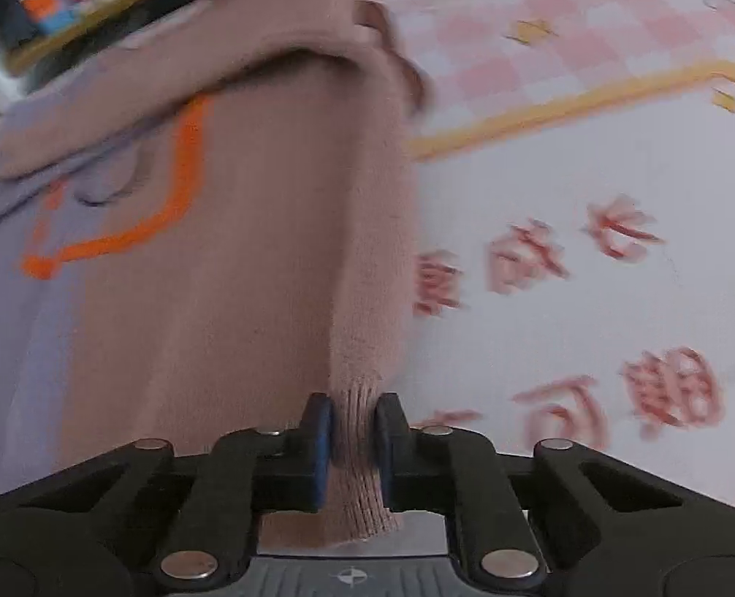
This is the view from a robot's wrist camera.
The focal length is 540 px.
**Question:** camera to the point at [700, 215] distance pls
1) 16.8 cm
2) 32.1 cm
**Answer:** 1

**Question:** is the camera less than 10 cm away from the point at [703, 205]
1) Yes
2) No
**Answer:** 2

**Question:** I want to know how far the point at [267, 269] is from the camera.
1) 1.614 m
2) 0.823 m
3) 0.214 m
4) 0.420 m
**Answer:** 3

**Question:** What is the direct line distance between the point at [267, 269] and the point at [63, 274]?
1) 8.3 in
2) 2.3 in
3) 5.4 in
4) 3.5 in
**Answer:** 3

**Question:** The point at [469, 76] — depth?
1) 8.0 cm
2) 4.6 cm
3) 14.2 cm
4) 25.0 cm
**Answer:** 4

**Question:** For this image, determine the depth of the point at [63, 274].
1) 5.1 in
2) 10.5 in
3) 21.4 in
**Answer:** 2

